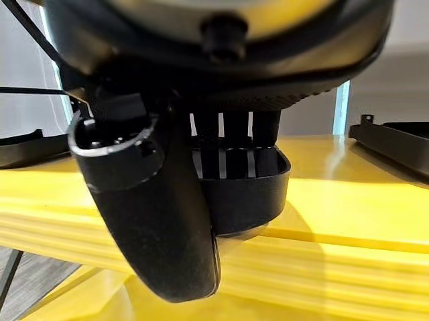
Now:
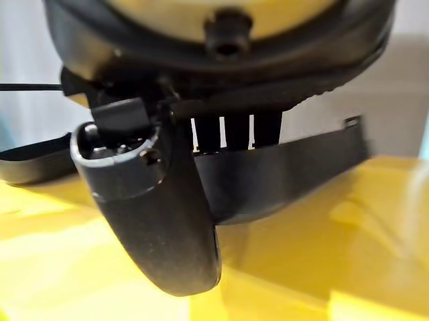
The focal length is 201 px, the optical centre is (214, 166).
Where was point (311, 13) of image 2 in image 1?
on the gripper
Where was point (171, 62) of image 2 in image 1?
on the gripper
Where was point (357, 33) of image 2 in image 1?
on the gripper
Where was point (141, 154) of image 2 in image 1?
moved
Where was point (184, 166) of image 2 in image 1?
on the gripper
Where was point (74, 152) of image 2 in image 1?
on the gripper
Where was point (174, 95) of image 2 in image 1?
on the gripper
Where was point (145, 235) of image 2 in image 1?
on the gripper
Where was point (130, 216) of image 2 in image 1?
on the gripper
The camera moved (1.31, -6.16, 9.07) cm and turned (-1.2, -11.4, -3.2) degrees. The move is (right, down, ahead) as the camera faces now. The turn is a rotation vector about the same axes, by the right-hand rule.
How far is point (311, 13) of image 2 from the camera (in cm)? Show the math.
Match in image 1: it moves with the camera, so can't triangulate
Depth: about 4.3 cm
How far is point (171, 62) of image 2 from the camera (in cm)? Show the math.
Match in image 1: it moves with the camera, so can't triangulate
Depth: about 5.1 cm
